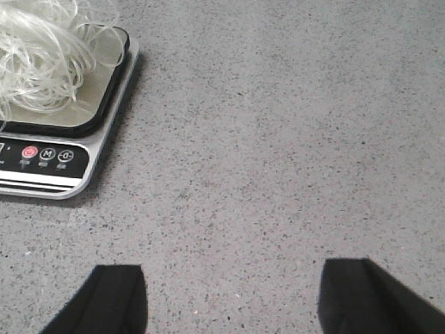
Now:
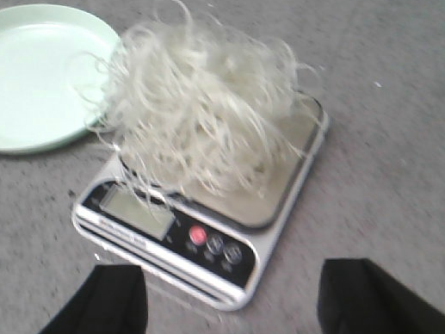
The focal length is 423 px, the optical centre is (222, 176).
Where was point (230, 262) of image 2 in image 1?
[63, 161]
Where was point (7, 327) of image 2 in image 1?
out of view
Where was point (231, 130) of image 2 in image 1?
[26, 41]
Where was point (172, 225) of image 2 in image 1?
[3, 151]
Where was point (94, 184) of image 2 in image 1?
out of view
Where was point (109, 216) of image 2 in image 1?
out of view
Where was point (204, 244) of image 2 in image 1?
[36, 156]
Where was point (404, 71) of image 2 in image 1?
[204, 4]
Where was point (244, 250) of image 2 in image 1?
[76, 150]
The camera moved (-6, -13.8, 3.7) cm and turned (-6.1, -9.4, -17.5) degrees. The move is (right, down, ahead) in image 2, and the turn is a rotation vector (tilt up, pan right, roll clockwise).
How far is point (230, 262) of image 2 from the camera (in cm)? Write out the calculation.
In image 1: (63, 161)
Lens distortion: small
Without the rotation = (63, 161) rotated by (6.1, 9.4, 17.5) degrees = (154, 82)
Shift in y = 82 − 262 = -180 px
Pixels from centre = 82 − 176 = -94 px
Depth = (focal length × move down − pixels from centre × move ahead) / shift = (423 × (-13.8) − (-94) × 3.7) / (-180) = (-5837.4 − (-347.8)) / (-180) = -5489.6 / (-180) = 30.5 cm
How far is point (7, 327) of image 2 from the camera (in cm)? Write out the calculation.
In image 1: out of view, so can't triangulate
Estimated depth ≈ 29.7 cm
